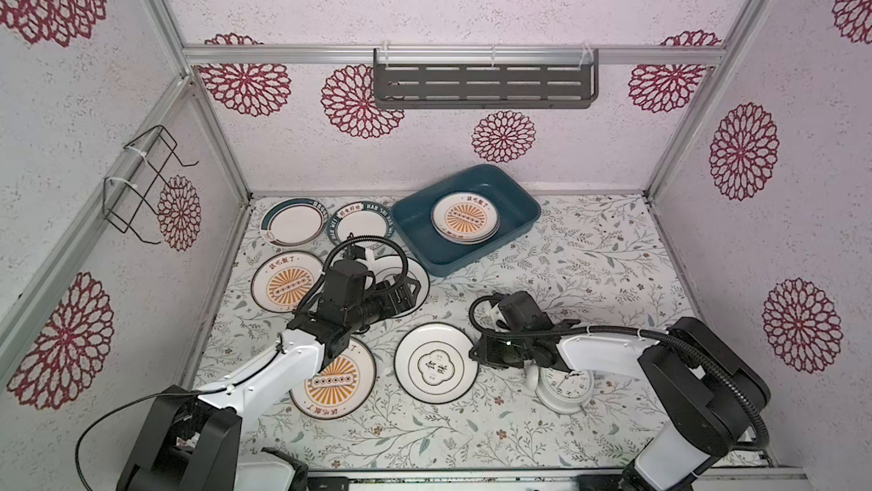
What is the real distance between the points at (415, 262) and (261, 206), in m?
0.491
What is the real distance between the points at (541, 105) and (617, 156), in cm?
37.6
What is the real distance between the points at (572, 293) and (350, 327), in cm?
58.6
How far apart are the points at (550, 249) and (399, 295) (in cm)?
50.6
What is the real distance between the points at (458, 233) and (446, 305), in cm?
20.5
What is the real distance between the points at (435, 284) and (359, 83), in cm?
51.5
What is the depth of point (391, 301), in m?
0.769
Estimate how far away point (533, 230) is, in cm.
116.5
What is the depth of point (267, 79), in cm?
101.7
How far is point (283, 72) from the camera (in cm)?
100.0
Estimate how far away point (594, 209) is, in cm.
121.5
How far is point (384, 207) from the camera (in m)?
1.194
